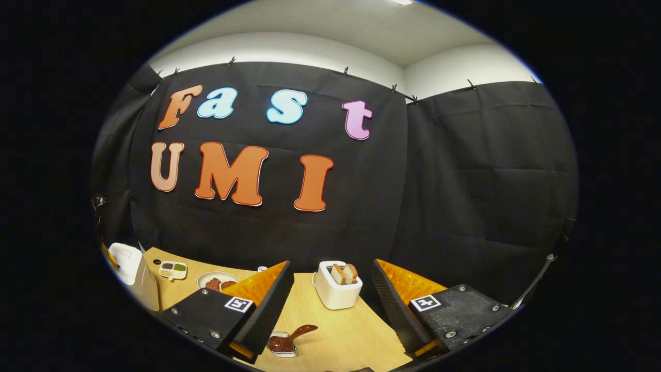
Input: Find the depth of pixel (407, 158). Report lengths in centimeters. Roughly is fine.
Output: 101 cm.
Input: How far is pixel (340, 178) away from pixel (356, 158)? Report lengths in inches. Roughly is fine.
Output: 6 in.
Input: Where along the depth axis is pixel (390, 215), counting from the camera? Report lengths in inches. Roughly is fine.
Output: 37 in.
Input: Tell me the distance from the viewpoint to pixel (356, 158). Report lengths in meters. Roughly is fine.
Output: 0.86 m.
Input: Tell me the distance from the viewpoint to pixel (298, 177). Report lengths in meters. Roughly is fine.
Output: 0.77 m.
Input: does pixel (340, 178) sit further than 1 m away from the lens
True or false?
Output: False.
